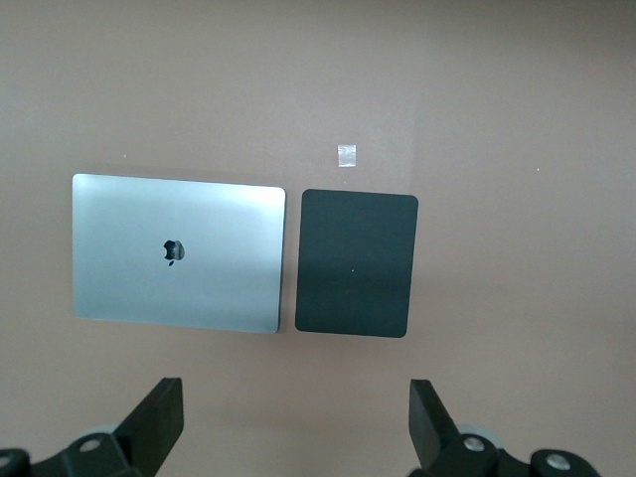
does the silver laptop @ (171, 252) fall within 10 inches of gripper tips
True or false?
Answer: false
